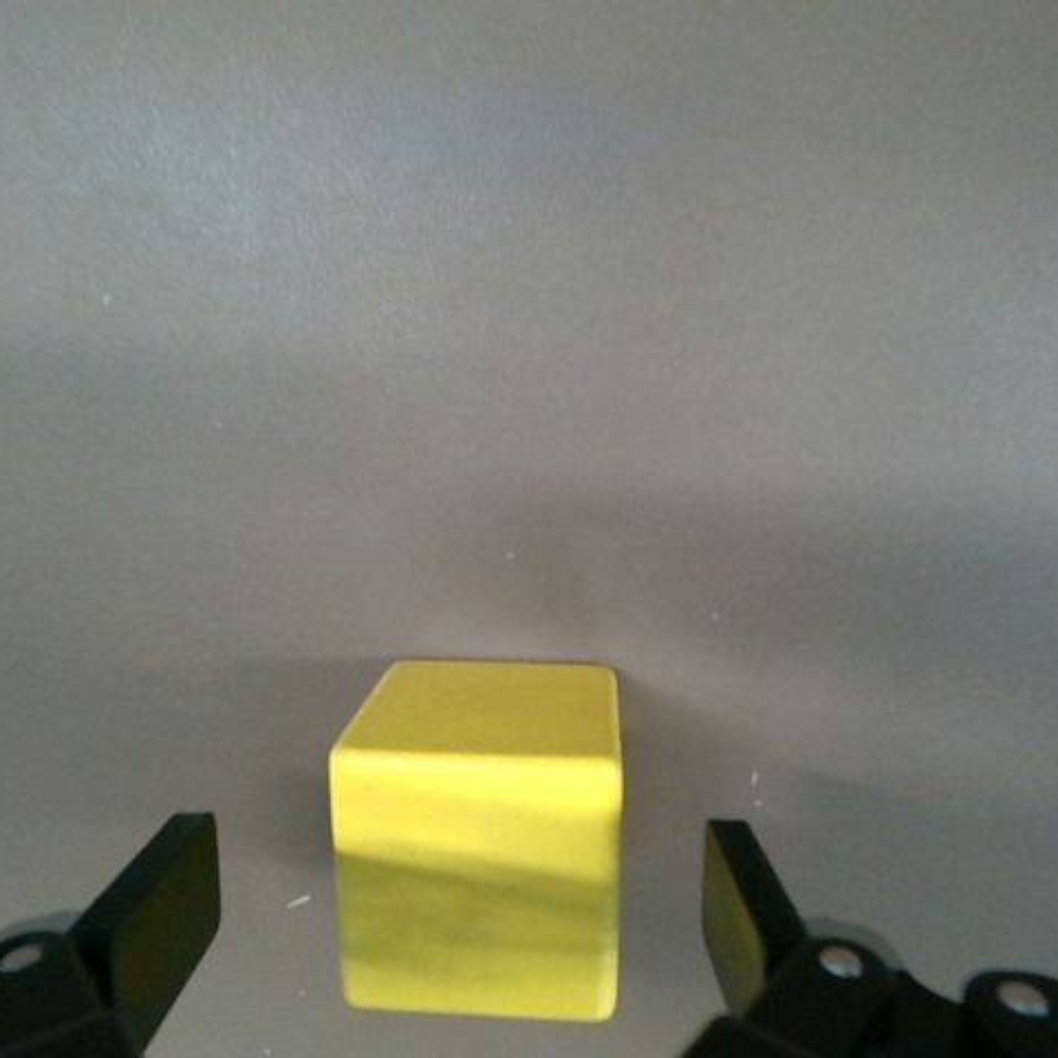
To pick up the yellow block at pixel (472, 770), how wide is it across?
Close to 47 mm.
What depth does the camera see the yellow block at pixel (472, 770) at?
About 140 mm from the camera.
